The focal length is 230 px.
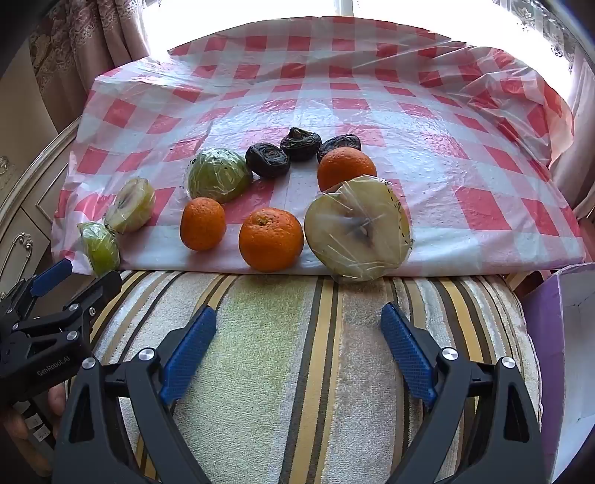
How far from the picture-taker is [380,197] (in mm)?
128

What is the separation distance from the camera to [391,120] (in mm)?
263

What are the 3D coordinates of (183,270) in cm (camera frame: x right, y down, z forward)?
(-8.7, 1.7, 15.7)

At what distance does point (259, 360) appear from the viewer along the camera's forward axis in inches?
3.66

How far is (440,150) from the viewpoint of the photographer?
8.58 inches

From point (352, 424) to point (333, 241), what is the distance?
0.314 ft

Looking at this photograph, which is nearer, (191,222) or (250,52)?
(191,222)

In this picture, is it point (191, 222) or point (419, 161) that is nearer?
point (191, 222)

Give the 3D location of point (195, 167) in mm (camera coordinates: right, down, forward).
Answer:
(-90, -69, 177)

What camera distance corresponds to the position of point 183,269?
157mm

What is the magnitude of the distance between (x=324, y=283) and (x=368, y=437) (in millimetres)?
91

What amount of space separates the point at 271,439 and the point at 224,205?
0.570 ft

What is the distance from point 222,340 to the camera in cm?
10.2

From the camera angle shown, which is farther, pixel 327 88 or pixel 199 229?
pixel 327 88

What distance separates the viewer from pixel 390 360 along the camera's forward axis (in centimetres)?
8.9

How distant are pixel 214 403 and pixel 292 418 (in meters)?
0.034

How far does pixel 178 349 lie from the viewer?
74 millimetres
